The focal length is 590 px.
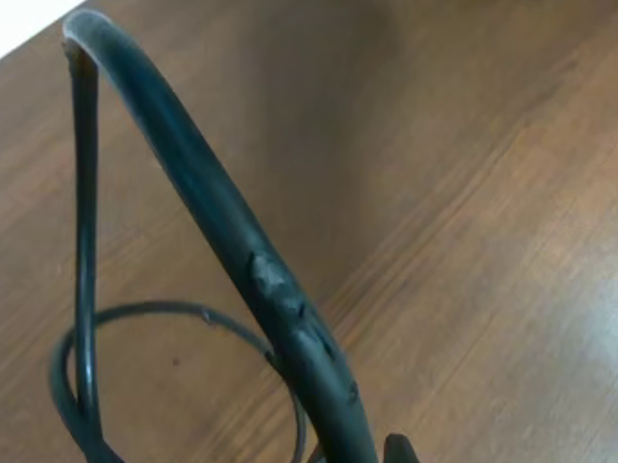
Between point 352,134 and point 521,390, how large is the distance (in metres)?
0.256

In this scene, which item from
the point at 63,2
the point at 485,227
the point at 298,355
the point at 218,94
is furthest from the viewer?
the point at 63,2

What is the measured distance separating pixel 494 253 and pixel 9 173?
39.9cm

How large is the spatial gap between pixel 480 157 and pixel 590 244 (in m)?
0.118

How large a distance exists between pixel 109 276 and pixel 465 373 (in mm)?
275

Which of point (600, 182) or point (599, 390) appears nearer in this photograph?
point (599, 390)

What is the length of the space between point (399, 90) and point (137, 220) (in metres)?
0.255

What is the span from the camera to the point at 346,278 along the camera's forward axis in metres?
0.448

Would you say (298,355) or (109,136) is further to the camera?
(109,136)

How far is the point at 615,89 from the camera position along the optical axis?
0.533m

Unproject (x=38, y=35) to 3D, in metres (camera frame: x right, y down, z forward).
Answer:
(-0.250, -0.183, 0.585)

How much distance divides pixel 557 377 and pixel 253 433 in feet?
0.718

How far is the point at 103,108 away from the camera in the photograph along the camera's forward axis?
53.9cm

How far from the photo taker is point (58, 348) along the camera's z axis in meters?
0.431

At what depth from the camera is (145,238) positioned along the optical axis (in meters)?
0.474

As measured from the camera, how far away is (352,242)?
18.24 inches

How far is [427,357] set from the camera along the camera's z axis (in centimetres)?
41.4

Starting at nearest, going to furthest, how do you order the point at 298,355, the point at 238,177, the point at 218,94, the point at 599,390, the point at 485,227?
the point at 298,355
the point at 599,390
the point at 485,227
the point at 238,177
the point at 218,94

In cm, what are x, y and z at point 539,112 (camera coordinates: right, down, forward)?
(21.1, -10.9, 52.1)

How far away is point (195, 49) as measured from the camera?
572 millimetres

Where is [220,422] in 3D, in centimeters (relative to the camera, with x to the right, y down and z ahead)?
(-5.9, 13.0, 40.0)

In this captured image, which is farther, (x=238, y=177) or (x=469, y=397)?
(x=238, y=177)

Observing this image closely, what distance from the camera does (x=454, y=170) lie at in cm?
49.4
